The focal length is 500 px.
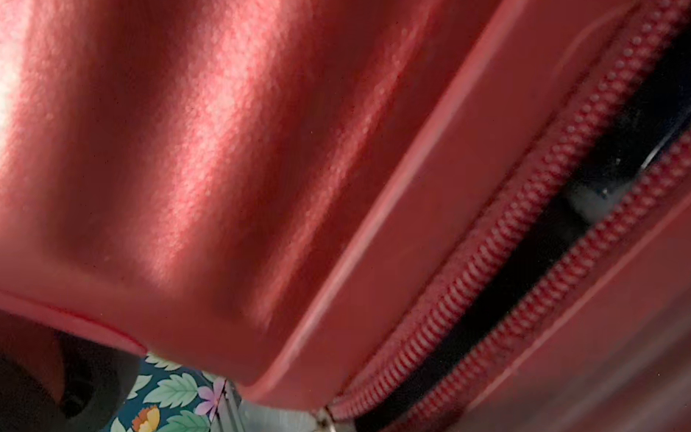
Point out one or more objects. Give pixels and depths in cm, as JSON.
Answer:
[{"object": "zipper", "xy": [608, 91], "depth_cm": 6.1}]

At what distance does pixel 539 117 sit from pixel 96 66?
5.9 cm

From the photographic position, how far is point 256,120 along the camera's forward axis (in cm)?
6.7

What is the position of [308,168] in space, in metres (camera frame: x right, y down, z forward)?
(-0.005, -0.007, 0.072)

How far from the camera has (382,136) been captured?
69mm

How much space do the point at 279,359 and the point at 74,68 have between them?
0.187 ft

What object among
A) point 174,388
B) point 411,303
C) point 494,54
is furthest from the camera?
point 174,388

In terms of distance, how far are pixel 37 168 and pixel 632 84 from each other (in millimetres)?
81

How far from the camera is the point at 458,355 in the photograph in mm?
90

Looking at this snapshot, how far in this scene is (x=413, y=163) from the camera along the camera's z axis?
69mm

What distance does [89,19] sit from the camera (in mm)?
61

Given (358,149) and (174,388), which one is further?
(174,388)

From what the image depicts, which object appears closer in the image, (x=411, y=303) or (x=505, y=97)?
(x=505, y=97)

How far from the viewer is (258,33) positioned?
0.061 metres

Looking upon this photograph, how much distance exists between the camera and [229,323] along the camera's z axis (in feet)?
0.290

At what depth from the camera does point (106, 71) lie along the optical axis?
0.065m

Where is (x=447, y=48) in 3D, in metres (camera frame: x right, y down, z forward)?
(0.013, -0.020, 0.061)
